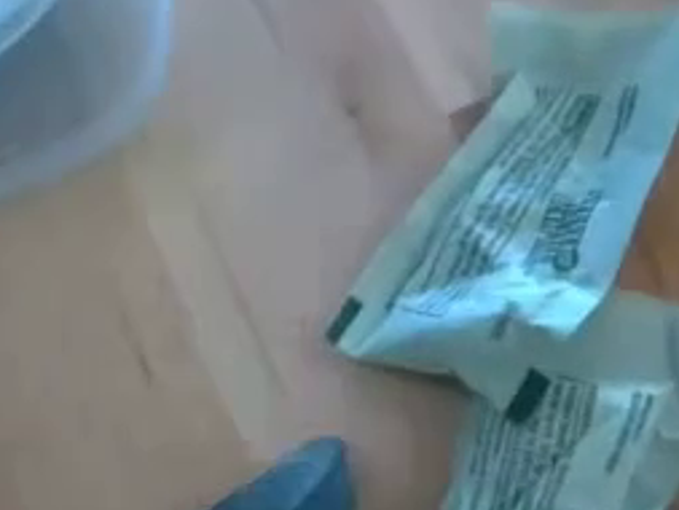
**Question:** What's the camera's distance to pixel (360, 463)? In inches, please. A rough figure will do. Number only.
**Answer:** 4

**Question:** What's the camera's distance to pixel (234, 199)? In inches, please. A rough figure will do. Number only.
**Answer:** 5

**Question:** What's the camera's distance to pixel (441, 205)? In inches, please. A rough figure will do. Number only.
**Answer:** 4

**Question:** What's the camera's distance to pixel (530, 162)? In inches, please. A rough figure will do. Number only.
**Answer:** 4

**Question:** What's the camera's distance to pixel (535, 476)? In inches, please. A rough figure will do. Number only.
**Answer:** 4

**Question:** What's the camera's distance to pixel (183, 323)? In inches, please. A rough figure will do. Number only.
**Answer:** 5

**Question:** So how far is pixel (530, 162) from pixel (183, 323)? In inches, please. A rough figure will do. Number only.
**Answer:** 2

**Question:** Pixel (653, 226) is how far from the camera? In inches, please. A rough figure will do. Number only.
**Answer:** 4

